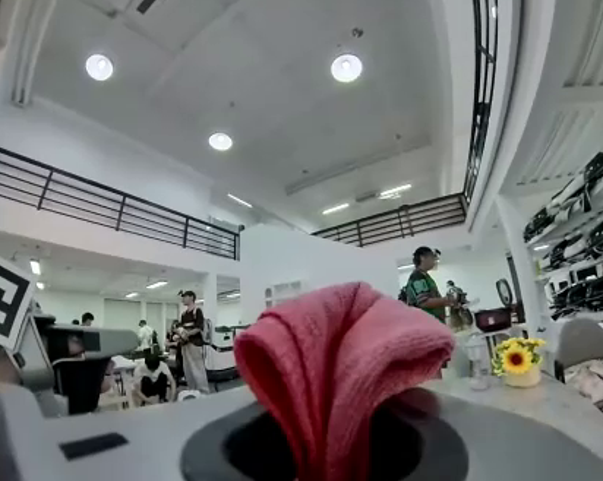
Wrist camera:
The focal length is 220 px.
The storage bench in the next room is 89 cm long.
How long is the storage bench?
The storage bench is 89 cm long.
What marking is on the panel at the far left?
It has a bold black-and-white pattern like a square marker.
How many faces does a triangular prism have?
Five faces
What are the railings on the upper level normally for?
They keep people from falling off the edge.
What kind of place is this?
It is a large, white-walled indoor room with a high ceiling and several people in it.
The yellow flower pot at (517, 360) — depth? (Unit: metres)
0.43 metres.
